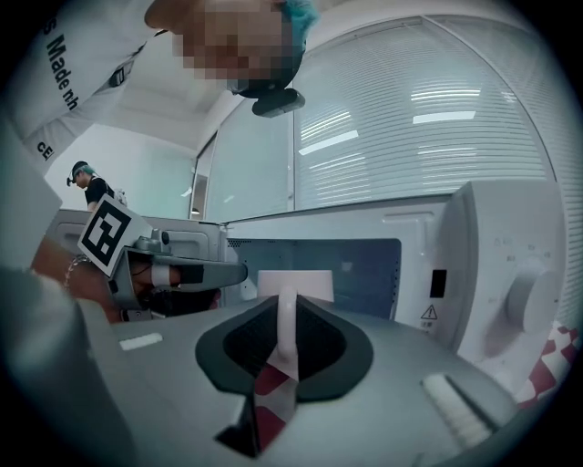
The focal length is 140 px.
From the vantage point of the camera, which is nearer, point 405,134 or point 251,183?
point 405,134

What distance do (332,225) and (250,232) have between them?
0.476ft

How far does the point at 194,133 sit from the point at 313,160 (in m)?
3.04

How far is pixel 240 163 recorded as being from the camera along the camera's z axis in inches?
39.13

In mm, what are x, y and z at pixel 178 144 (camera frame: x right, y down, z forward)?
(-2123, -1630, 1857)

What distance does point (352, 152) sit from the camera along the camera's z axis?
48.6cm

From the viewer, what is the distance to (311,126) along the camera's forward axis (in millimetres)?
608

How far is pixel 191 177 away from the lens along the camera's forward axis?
2.11 m

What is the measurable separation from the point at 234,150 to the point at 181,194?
1.67 metres

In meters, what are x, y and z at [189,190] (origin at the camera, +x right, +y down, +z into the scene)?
(-1.862, -0.759, 2.086)

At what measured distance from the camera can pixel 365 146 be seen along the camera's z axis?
0.45 metres

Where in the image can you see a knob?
(528, 296)

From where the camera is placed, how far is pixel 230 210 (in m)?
1.04

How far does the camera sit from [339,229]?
14.3 cm

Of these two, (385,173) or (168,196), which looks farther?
(168,196)

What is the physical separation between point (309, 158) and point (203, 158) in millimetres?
2168

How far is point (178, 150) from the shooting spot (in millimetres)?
1886

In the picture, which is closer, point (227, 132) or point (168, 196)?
point (227, 132)

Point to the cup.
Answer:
(293,283)
